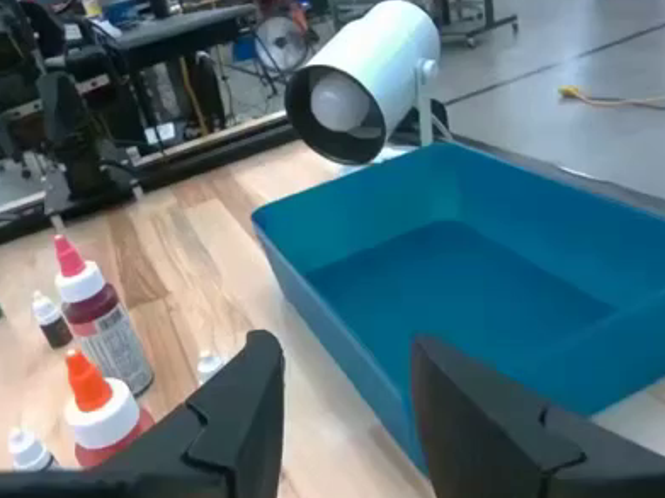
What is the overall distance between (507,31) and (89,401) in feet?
17.110

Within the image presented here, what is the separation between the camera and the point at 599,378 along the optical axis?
10.87 inches

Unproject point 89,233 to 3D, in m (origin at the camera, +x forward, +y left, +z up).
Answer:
(0.639, 0.288, 0.018)

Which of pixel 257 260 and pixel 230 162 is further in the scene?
pixel 230 162

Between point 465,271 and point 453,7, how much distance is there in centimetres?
518.2

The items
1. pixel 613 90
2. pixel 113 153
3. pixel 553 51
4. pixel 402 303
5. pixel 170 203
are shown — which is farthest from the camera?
pixel 553 51

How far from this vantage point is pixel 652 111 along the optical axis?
3087 millimetres

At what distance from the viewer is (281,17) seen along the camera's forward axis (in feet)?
16.012

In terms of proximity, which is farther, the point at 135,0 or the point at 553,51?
the point at 553,51

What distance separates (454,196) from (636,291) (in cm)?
18.2

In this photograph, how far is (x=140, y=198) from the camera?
0.711m

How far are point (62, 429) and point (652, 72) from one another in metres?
3.961

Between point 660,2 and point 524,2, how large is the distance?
112.3 cm

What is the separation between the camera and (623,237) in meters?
0.344

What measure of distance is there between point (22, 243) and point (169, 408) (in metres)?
0.424

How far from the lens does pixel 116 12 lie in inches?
55.70

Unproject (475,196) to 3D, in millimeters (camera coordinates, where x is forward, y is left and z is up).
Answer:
(473, -118, 44)

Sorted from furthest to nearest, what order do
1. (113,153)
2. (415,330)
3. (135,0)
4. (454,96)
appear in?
(454,96), (135,0), (113,153), (415,330)

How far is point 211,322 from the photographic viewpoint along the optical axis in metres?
0.430

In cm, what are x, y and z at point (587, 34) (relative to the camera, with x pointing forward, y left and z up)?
(427.9, -189.6, 159.9)

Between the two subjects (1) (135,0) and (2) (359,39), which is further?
(1) (135,0)

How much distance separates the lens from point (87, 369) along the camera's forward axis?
221 mm

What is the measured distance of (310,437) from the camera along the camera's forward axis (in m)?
0.313
